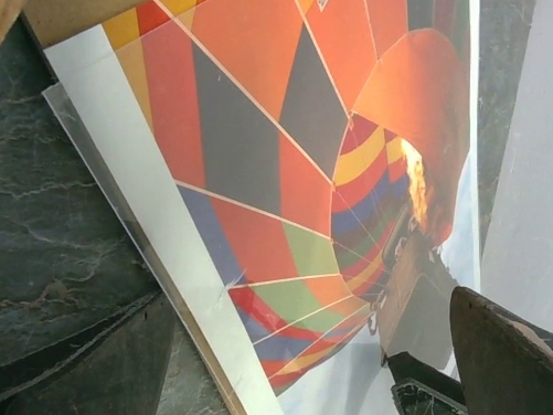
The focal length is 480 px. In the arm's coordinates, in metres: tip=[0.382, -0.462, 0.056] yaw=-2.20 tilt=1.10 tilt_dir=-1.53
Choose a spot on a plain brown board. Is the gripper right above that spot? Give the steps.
Plain brown board: pixel (73, 2)
Going straight down, the gripper lands at: (223, 279)
Offset right in the image ~ -0.044 m
Offset up in the image ~ 0.082 m
Image right, in the arm's axes = (cos(yaw), sin(yaw)) = (cos(-2.20), sin(-2.20)) = (-0.589, -0.808)
Image up, in the arm's axes = (-sin(yaw), cos(yaw)) = (0.808, -0.589)
Move = offset right * image right + offset up * image up = -0.044 * (-0.589, -0.808) + 0.082 * (0.808, -0.589) = (0.092, -0.013) m
Goal = tip + move = (0.382, -0.462) + (0.092, -0.013) = (0.474, -0.475) m
Distance to move = sqrt(0.092**2 + (-0.013)**2) = 0.093 m
Lined up (within 0.02 m)? 0.093 >= 0.02, so no
